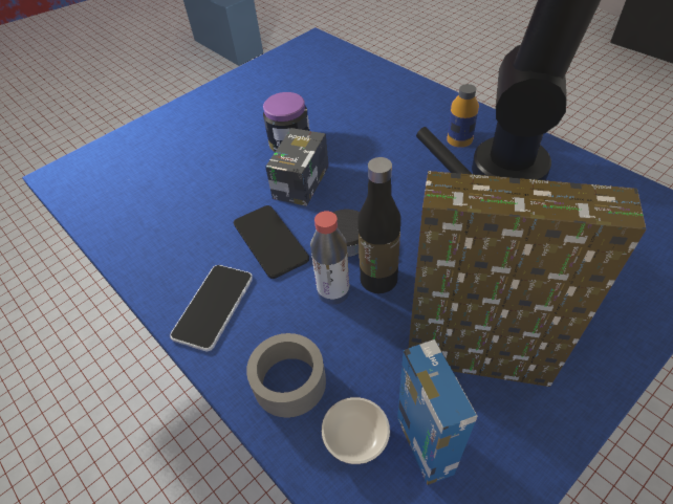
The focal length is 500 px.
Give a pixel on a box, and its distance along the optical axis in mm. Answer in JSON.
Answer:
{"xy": [298, 167], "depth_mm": 881}

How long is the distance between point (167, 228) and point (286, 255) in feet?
0.79

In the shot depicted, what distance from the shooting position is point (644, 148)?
2.14 m

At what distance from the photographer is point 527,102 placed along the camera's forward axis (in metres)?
0.79

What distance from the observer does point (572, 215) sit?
0.46 metres

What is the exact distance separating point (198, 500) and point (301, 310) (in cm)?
85.4

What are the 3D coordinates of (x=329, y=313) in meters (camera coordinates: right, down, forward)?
(-0.011, 0.096, 0.770)

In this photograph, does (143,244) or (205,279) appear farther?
(143,244)

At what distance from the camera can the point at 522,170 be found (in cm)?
90.4

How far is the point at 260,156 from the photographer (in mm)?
1033

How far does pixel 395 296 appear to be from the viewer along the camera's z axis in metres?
0.78

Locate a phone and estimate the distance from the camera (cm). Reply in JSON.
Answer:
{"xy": [270, 241], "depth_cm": 86.5}

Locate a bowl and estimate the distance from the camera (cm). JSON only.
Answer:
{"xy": [355, 431], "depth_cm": 64.2}

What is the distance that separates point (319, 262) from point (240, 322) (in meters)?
0.17

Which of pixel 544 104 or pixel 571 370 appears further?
pixel 544 104

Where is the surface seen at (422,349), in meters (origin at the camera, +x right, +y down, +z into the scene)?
(0.089, 0.101, 0.517)

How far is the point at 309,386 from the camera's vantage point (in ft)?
2.10

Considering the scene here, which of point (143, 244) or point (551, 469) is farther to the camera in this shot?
point (143, 244)

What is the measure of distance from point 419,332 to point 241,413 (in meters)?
0.26

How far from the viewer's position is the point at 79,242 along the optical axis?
904 mm
